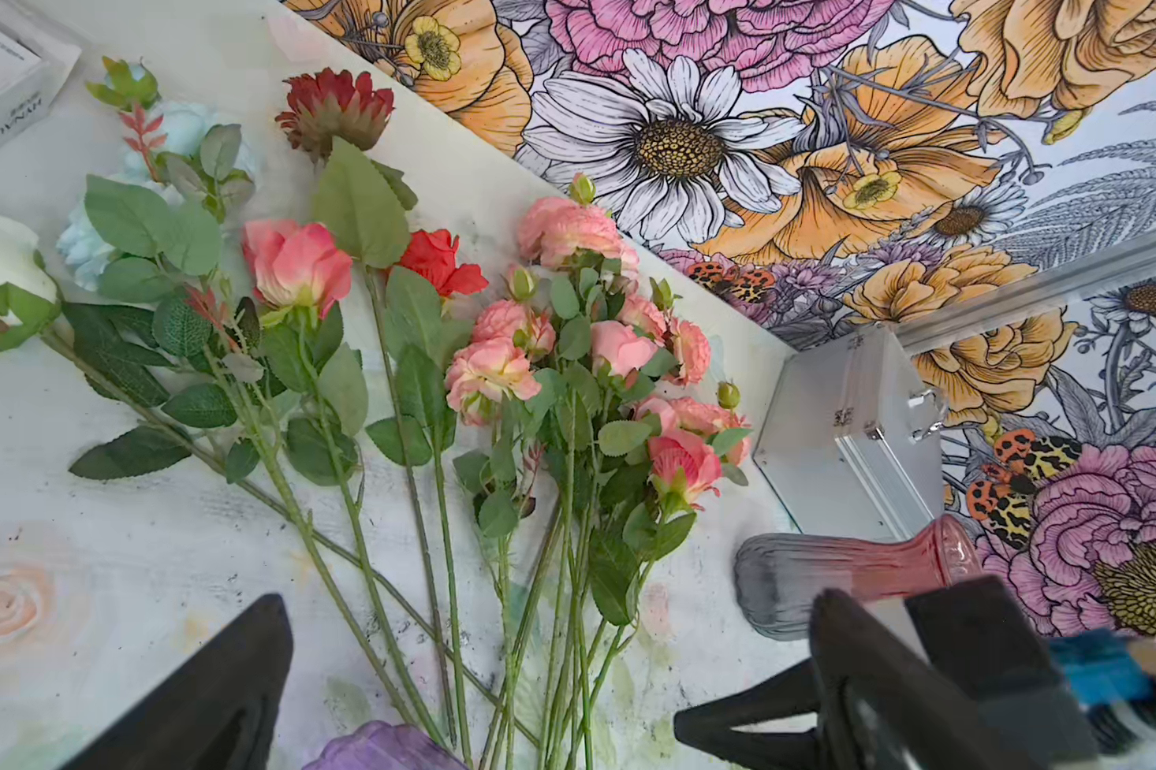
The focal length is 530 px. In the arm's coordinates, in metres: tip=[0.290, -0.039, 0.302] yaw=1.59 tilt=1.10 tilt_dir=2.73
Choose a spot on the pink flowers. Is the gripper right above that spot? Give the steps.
Pink flowers: at (558, 351)
Spot straight below the gripper: (225, 620)
Gap right in the picture ≈ 0.205 m
Gap up in the picture ≈ 0.197 m
Picture right, in the arm's axes = (cos(yaw), sin(yaw)) = (cos(1.59), sin(1.59)) = (-0.019, 1.000)
Picture up, in the arm's axes = (-sin(yaw), cos(yaw)) = (-1.000, -0.019)
Move = gap right × picture right + gap up × picture up = 0.205 × (-0.019, 1.000) + 0.197 × (-1.000, -0.019) = (-0.201, 0.201) m
Goal = tip + move = (0.290, -0.039) + (-0.201, 0.201) = (0.089, 0.162) m
Distance to move = √((-0.201)² + 0.201²) = 0.284 m
Lined up (within 0.02 m)? 0.284 ≥ 0.02, so no
